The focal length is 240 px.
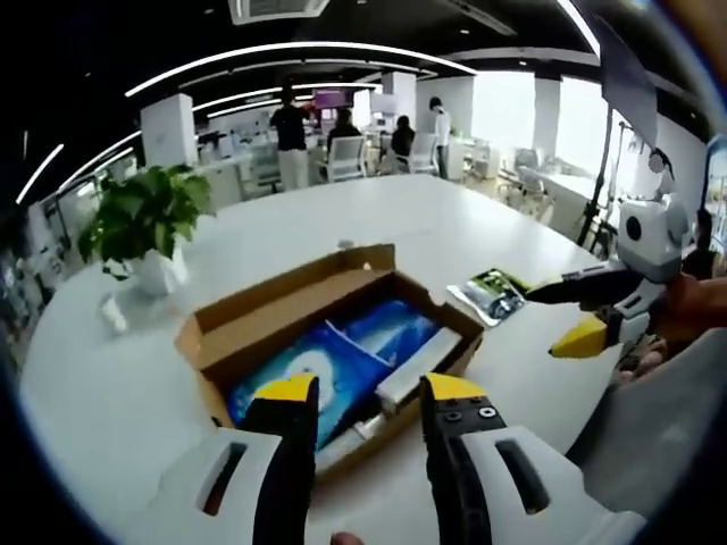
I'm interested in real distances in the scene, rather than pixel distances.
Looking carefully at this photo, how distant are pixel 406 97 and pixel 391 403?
260.36 inches

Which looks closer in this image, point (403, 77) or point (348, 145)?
point (348, 145)

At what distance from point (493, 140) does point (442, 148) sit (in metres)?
2.042

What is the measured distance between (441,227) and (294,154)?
238.2 cm

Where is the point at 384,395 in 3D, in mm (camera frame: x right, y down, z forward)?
(12, 122, 215)

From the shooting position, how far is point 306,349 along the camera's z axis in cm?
26.5

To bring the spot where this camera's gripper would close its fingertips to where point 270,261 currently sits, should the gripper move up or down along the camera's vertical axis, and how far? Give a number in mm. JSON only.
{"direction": "up", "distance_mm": 74}

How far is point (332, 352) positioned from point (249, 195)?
3.345 meters

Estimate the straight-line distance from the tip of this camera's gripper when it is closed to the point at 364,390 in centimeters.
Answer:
12.3

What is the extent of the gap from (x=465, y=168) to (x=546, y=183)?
2.865 m

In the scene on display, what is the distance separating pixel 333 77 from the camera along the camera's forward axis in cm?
508.7

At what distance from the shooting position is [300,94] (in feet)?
16.120

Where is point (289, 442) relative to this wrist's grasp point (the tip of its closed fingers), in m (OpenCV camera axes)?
(-0.023, 0.002, -0.067)

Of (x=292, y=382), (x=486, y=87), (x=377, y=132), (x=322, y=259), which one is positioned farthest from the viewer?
(x=486, y=87)

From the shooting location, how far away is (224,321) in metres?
0.338

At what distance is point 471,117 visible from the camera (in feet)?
14.781

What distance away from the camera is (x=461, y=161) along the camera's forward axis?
3.996m

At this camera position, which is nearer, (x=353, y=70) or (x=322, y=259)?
(x=322, y=259)

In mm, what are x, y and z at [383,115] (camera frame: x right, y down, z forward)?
(191, -2617, 3416)

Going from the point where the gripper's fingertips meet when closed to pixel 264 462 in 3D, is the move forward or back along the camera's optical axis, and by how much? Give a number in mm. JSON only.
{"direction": "back", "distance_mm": 80}

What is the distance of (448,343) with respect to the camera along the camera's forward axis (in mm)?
263

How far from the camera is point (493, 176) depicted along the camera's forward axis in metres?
4.169

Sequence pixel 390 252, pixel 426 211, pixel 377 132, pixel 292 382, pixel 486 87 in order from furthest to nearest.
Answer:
pixel 486 87
pixel 377 132
pixel 426 211
pixel 390 252
pixel 292 382

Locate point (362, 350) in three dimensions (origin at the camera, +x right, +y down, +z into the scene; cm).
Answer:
(-1.0, 8.6, 25.6)

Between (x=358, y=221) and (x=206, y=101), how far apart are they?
258.33 inches

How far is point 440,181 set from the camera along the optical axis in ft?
3.592

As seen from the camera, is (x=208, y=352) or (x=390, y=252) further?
(x=390, y=252)
